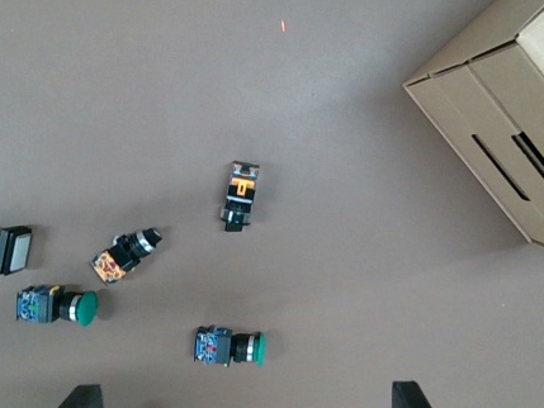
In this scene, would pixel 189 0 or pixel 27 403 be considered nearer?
pixel 189 0

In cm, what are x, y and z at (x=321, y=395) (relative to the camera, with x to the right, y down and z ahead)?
(6.0, 23.3, 58.8)

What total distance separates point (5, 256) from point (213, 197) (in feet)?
0.755

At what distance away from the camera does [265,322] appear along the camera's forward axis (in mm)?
574

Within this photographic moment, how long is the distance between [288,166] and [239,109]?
3.27 inches

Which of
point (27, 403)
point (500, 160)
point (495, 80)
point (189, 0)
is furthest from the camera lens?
point (27, 403)

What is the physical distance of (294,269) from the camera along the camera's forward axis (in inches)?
22.32

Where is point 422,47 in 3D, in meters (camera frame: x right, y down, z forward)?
(0.166, -0.173, 0.539)

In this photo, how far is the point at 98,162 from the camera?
21.48 inches

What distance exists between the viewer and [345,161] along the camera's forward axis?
553 mm

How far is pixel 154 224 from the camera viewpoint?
556mm

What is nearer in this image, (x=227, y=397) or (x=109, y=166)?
(x=109, y=166)

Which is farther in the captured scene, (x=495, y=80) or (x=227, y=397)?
(x=227, y=397)

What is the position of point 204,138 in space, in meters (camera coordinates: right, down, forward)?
(-0.074, -0.072, 0.546)

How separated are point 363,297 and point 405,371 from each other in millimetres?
109

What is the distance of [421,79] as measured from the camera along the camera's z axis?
19.30 inches

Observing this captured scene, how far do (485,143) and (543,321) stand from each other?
0.263m

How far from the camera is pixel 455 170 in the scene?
55.8 cm

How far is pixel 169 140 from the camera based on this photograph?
0.545 metres

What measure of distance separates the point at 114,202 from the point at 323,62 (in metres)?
0.279

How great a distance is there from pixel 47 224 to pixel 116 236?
0.077 meters

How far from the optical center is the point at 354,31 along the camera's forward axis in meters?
0.535

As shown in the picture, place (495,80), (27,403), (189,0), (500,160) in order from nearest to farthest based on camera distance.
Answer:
(495,80) → (500,160) → (189,0) → (27,403)
